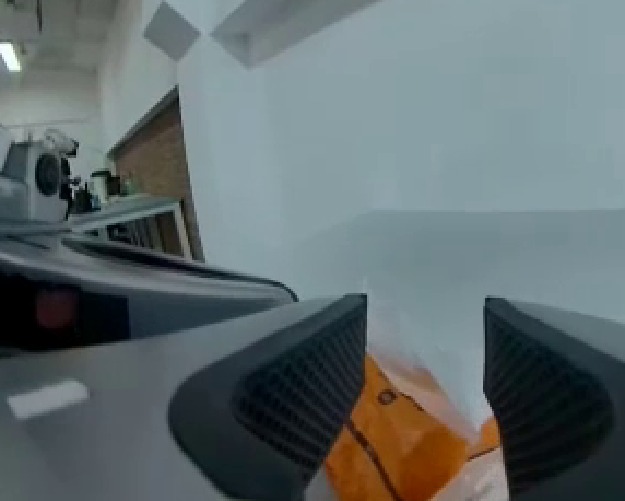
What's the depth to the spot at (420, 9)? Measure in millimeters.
around 638 millimeters

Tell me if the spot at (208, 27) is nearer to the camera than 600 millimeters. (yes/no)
no

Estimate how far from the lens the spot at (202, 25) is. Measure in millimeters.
around 1203 millimeters

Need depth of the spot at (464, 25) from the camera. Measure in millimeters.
around 568 millimeters

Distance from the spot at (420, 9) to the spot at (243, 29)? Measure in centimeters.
around 88.2 centimeters

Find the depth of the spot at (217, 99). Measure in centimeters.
around 130.8 centimeters

